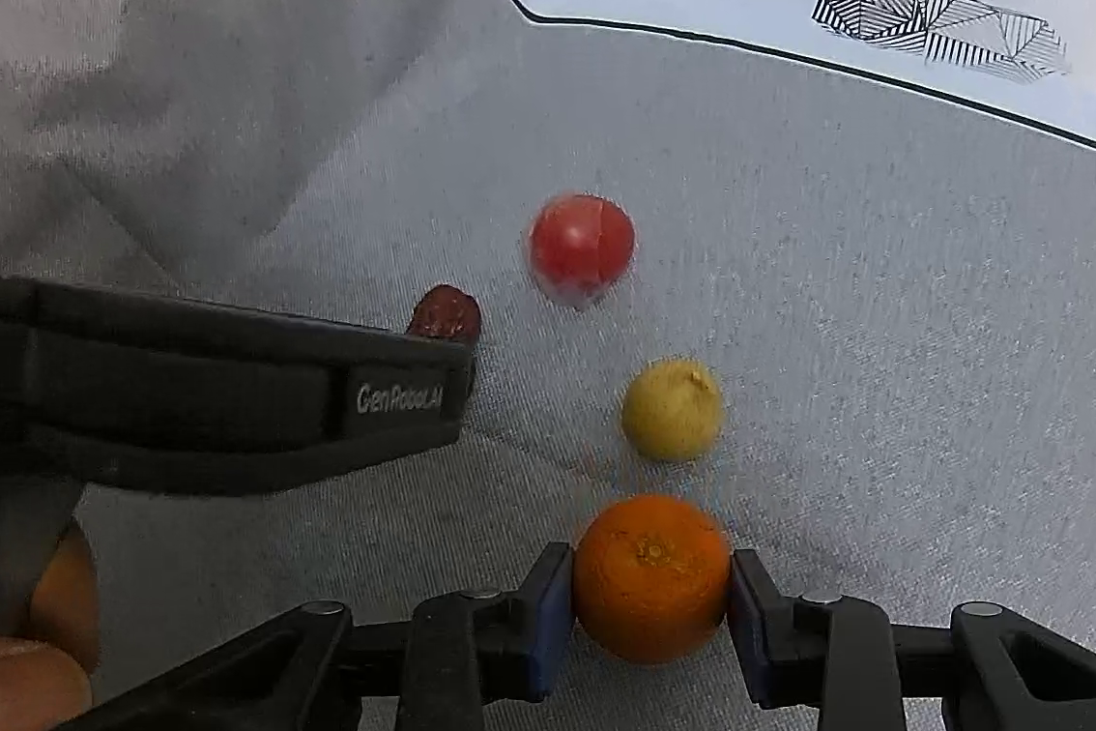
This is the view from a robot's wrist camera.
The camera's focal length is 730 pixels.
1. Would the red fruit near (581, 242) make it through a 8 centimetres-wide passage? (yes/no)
yes
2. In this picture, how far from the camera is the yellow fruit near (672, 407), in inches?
7.2 inches
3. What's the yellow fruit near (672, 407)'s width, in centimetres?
2.6 centimetres
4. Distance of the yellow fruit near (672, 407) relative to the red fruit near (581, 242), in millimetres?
61 millimetres
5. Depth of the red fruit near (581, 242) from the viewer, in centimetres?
21.0 centimetres
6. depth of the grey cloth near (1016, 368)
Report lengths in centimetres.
20.0 centimetres
